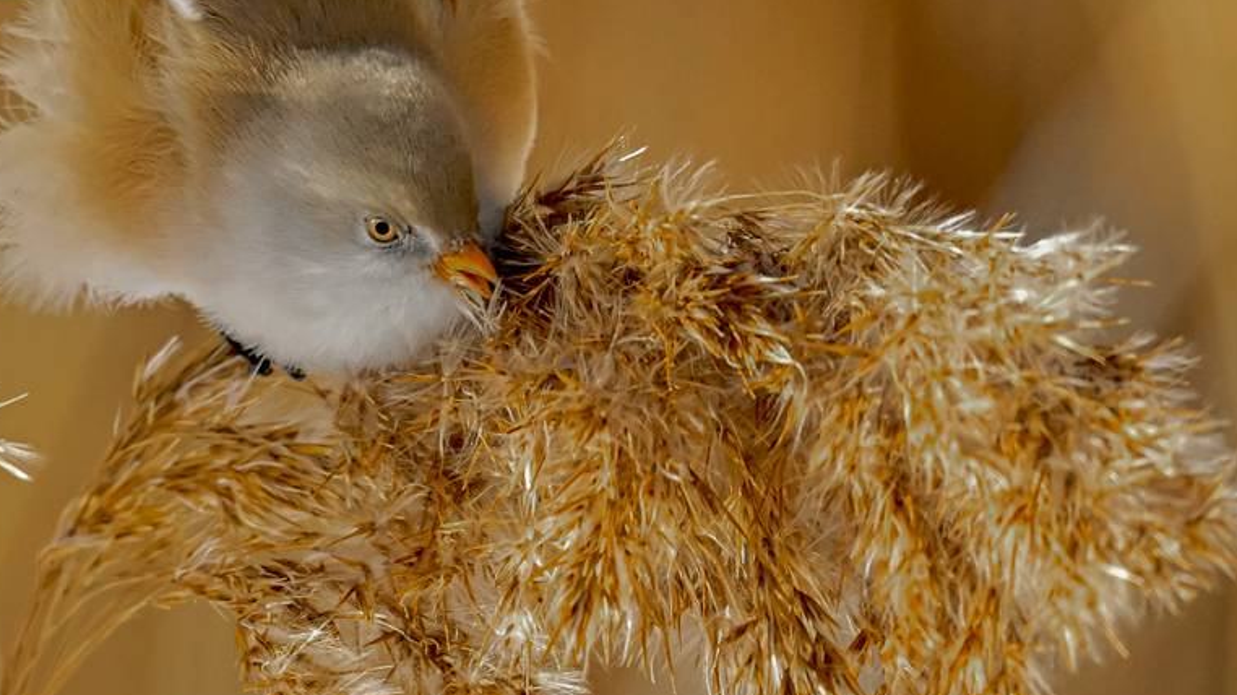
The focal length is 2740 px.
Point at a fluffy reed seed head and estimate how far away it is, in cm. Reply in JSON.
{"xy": [677, 504], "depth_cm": 36.4}
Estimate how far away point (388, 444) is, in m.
0.399
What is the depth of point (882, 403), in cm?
34.9
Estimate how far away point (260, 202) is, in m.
0.429
